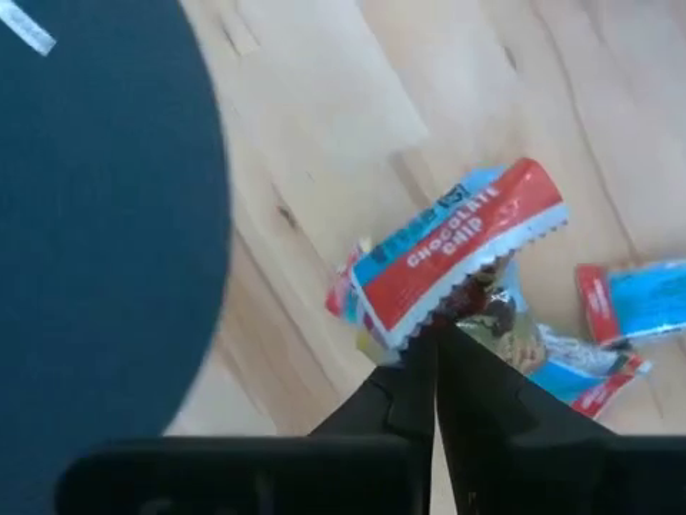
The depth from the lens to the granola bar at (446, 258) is 0.09 m.
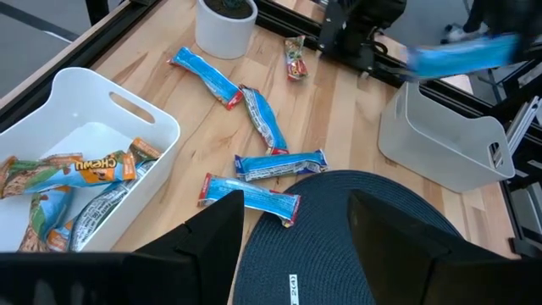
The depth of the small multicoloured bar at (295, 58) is 0.50 m.
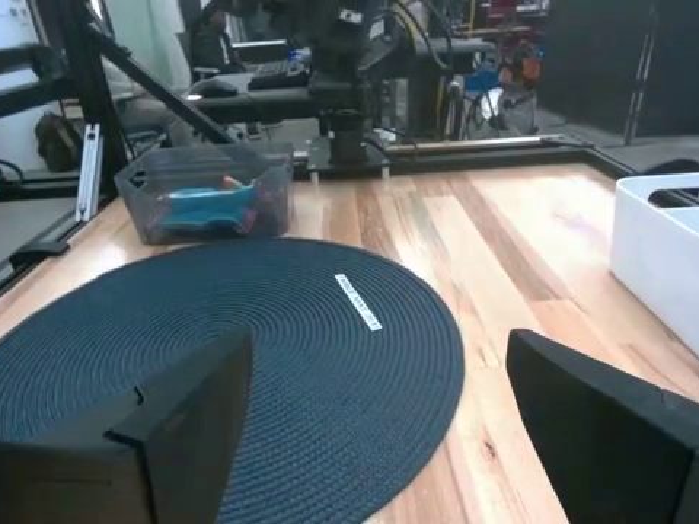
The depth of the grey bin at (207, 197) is 0.52 m.
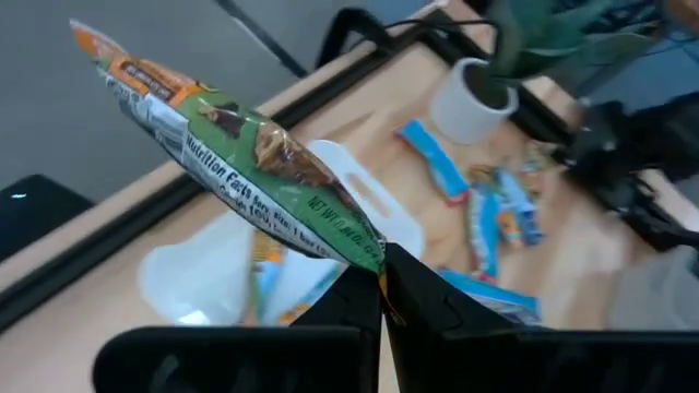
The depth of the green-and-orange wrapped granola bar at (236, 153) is 0.09 m.
